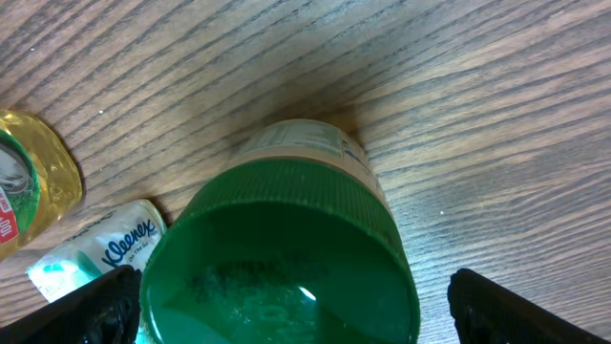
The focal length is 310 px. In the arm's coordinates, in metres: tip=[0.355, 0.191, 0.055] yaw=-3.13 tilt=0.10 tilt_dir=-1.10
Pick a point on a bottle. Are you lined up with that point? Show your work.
Bottle: pixel (41, 186)
Spot straight below the gripper: (302, 284)
Error right in the picture ≈ -0.118 m
Error up in the picture ≈ 0.012 m
Picture right, in the arm's axes = (cos(yaw), sin(yaw)) = (cos(-3.13), sin(-3.13)) = (-1.000, -0.012)
Picture up, in the arm's axes = (-sin(yaw), cos(yaw)) = (0.012, -1.000)
Move = error right × picture right + error up × picture up = -0.118 × (-1.000, -0.012) + 0.012 × (0.012, -1.000) = (0.118, -0.011) m
Goal = tip + move = (0.355, 0.191) + (0.118, -0.011) = (0.473, 0.180) m
Length of the move = √(0.118² + (-0.011)²) = 0.119 m
Lined up (within 0.02 m)? 0.119 ≥ 0.02, so no
